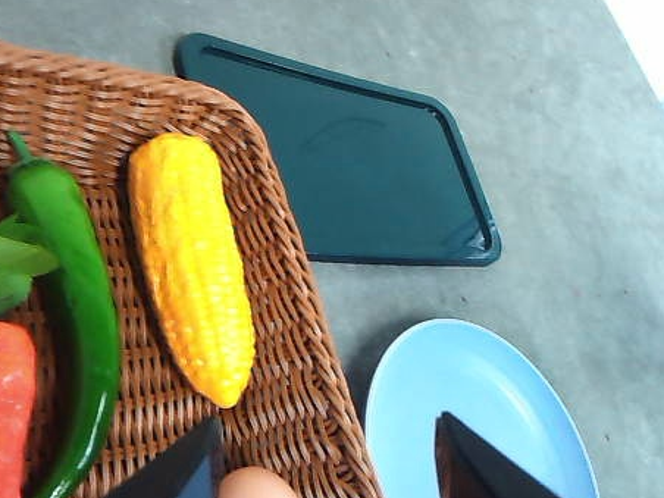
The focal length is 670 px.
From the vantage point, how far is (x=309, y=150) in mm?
480

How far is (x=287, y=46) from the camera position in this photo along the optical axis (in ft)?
1.736

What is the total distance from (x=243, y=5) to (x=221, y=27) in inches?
1.57

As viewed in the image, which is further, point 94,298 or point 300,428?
point 300,428

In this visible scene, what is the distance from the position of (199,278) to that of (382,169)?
0.818 feet

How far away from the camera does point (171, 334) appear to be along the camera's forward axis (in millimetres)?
305

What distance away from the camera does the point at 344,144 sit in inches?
19.97

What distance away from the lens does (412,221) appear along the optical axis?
51.2 cm

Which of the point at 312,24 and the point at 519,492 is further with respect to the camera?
the point at 312,24

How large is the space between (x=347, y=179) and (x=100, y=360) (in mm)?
257

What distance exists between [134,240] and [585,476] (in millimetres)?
346

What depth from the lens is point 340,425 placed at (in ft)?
1.003

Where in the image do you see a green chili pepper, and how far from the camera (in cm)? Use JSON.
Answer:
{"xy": [77, 319], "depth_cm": 27.9}

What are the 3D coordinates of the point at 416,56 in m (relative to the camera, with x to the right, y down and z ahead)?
(0.081, -0.184, 0.646)

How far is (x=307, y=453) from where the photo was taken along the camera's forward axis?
0.310m

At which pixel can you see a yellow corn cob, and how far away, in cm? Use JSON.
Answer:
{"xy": [194, 266], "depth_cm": 30.7}

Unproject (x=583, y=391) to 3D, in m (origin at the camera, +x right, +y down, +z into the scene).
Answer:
(0.210, 0.119, 0.552)

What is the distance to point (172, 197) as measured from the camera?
1.044 ft

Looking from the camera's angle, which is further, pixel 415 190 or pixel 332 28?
pixel 332 28
